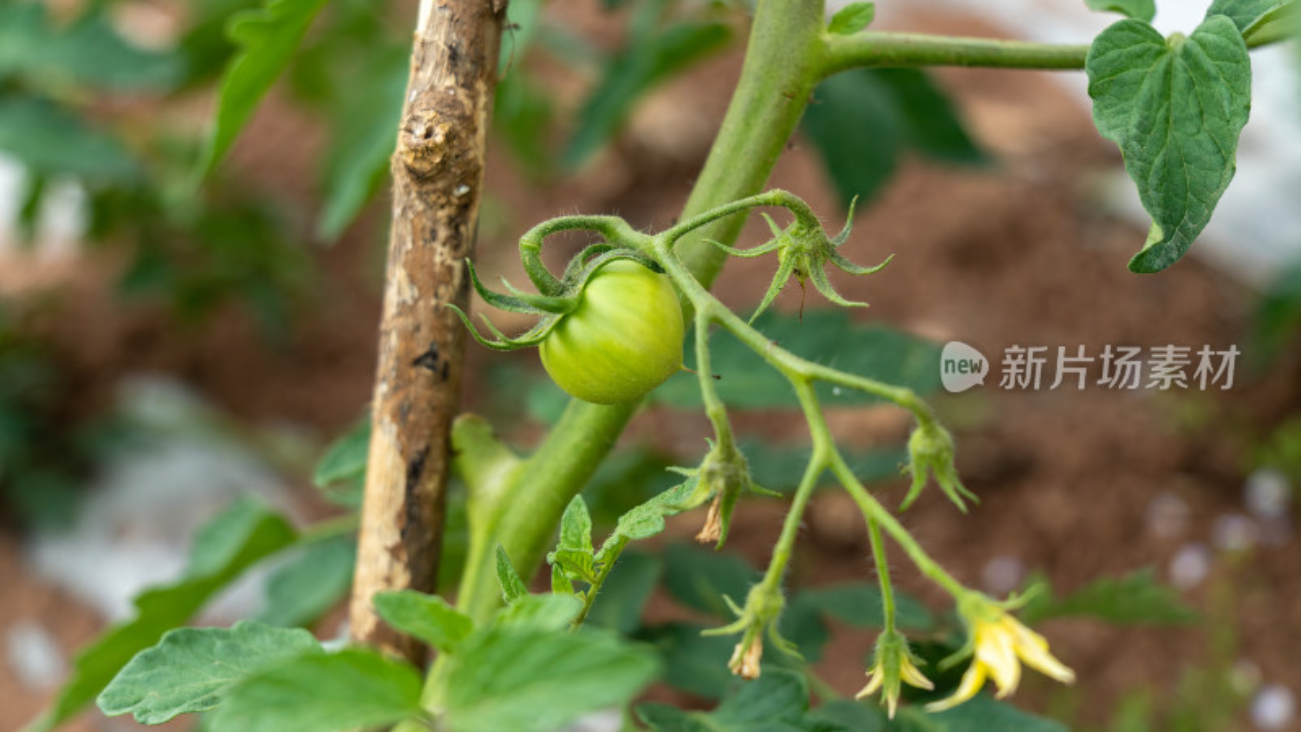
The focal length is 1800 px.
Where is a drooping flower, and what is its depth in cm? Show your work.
Pixel: (999, 653)
Edges: (927, 705), (1046, 646)
Apparent size = √((1046 − 927)² + (705 − 646)²) = 133 px
Physical size ≈ 2.2 cm
Depth = focal length × physical size ÷ apparent size = 1800 × 2.2 ÷ 133 = 29.8 cm
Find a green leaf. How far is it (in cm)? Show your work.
Pixel: (818, 347)
Edges: (652, 392), (939, 347)
Apparent size = √((939 − 652)² + (392 − 347)²) = 291 px
Physical size ≈ 7.3 cm
Depth = focal length × physical size ÷ apparent size = 1800 × 7.3 ÷ 291 = 45.2 cm
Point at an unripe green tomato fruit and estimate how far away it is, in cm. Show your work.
Pixel: (617, 335)
Edges: (568, 391), (667, 278)
Apparent size = √((667 − 568)² + (391 − 278)²) = 150 px
Physical size ≈ 2.7 cm
Depth = focal length × physical size ÷ apparent size = 1800 × 2.7 ÷ 150 = 32.4 cm
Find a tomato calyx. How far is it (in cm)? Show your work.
Pixel: (545, 296)
Edges: (470, 331), (638, 251)
Apparent size = √((638 − 470)² + (331 − 251)²) = 186 px
Physical size ≈ 3.4 cm
Depth = focal length × physical size ÷ apparent size = 1800 × 3.4 ÷ 186 = 32.9 cm
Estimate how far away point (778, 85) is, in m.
0.36
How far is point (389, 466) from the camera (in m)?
0.39
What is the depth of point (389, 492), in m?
0.40
